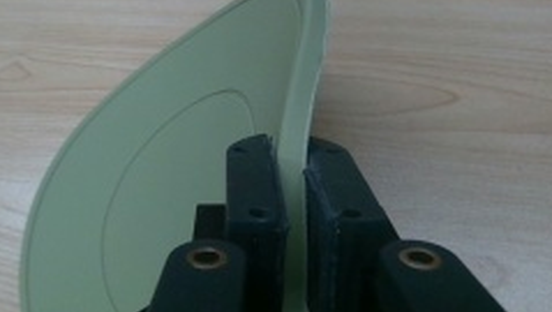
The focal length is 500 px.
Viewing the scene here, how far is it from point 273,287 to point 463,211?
0.116 meters

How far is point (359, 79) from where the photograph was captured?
0.203m

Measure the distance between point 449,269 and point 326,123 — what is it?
0.131 meters

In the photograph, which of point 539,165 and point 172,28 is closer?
point 539,165

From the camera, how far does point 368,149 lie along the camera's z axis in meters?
0.191

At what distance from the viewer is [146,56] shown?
22.5 centimetres

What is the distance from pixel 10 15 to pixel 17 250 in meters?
0.128

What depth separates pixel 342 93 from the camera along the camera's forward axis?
20.2cm

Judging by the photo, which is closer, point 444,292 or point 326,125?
point 444,292

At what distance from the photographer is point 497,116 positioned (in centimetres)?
18.8

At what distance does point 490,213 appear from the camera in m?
0.175

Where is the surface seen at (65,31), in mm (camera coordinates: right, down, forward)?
(-104, -61, 239)

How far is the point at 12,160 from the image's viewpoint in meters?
0.214

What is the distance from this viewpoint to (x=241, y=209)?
0.263 feet

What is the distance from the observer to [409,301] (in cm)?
6.3

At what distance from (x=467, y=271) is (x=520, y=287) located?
11.2 cm

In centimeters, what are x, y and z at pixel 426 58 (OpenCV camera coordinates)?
(5.9, -3.8, 20.2)

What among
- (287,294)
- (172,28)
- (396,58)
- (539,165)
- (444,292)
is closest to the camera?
(444,292)

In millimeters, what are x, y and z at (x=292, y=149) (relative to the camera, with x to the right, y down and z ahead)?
(3, -1, 100)

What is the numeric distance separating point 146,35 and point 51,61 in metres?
0.048

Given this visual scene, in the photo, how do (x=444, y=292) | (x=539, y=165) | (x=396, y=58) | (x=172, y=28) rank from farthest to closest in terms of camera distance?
(x=172, y=28)
(x=396, y=58)
(x=539, y=165)
(x=444, y=292)

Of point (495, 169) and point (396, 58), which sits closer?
point (495, 169)

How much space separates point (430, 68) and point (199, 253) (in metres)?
0.153
